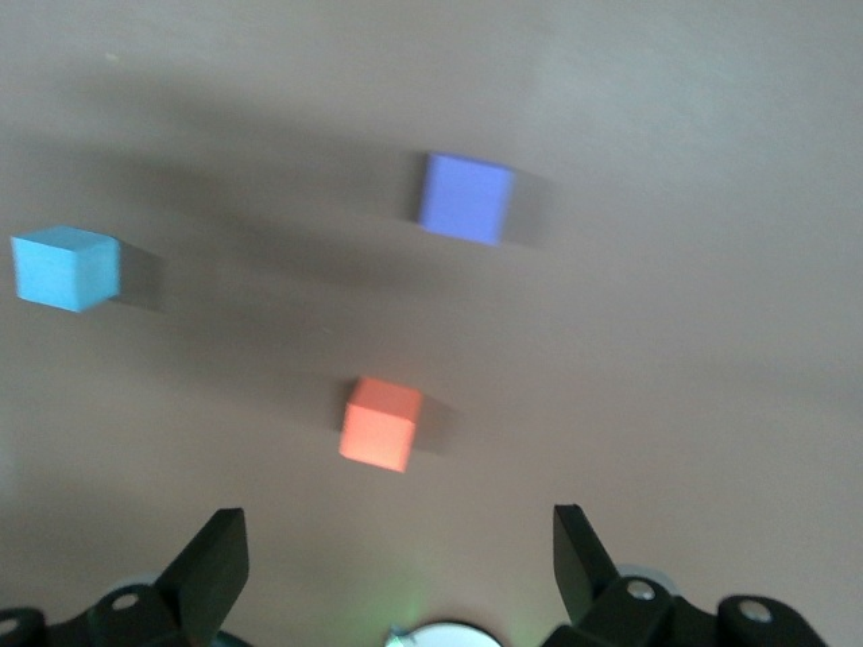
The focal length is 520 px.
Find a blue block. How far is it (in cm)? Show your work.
Position in the image: (465, 196)
Edge pixels: (425, 190), (505, 207)
Size in the image = √((505 - 425)² + (207 - 190)²) = 82 px
Physical size ≈ 6.4 cm
Distance = focal length · physical size / size in the image = 520 · 6.4 / 82 = 40.6 cm
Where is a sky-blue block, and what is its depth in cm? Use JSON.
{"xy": [68, 266], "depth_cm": 48.0}
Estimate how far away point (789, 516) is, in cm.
54.7
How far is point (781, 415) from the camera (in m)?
0.51
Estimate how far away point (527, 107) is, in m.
0.43
